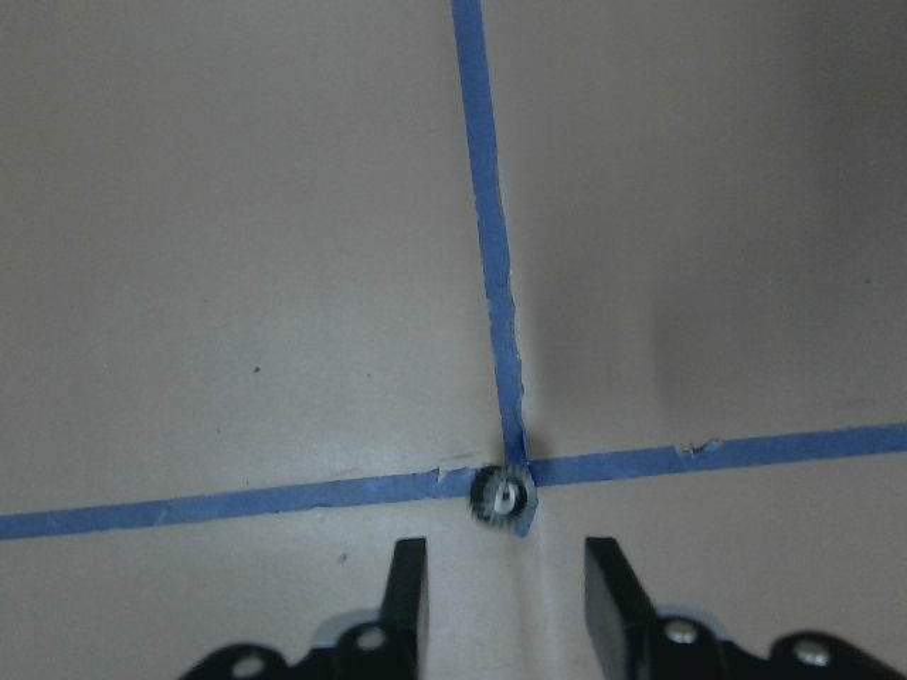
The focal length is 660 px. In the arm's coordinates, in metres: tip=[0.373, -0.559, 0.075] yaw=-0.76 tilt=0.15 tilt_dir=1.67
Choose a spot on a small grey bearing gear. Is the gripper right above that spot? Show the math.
Small grey bearing gear: at (502, 496)
Going straight down, the gripper lands at: (515, 496)
Gap right in the image ≈ -0.005 m
Gap up in the image ≈ -0.001 m
Image right, in the arm's axes = (cos(yaw), sin(yaw)) = (cos(-0.76), sin(-0.76)) = (0.725, -0.689)
Image up, in the arm's axes = (-sin(yaw), cos(yaw)) = (0.689, 0.725)
Move = gap right × image right + gap up × image up = -0.005 × (0.725, -0.689) + (-0.001) × (0.689, 0.725) = (-0.004, 0.003) m
Goal = tip + move = (0.373, -0.559) + (-0.004, 0.003) = (0.369, -0.556) m
Distance to move = √((-0.004)² + 0.003²) = 0.005 m
Lined up (within 0.02 m)? 0.005 < 0.02, so yes
